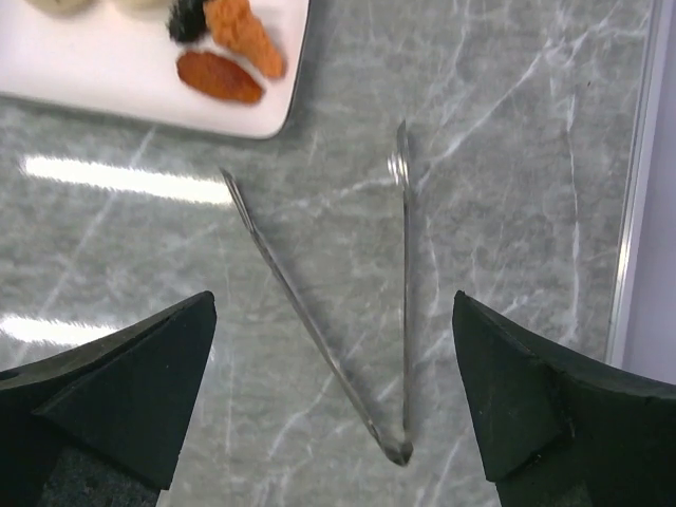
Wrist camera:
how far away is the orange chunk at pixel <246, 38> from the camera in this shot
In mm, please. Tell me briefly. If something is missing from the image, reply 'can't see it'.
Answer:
Its depth is about 303 millimetres.
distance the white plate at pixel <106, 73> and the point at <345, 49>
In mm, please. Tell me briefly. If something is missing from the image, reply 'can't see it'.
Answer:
Estimated: 192 millimetres.
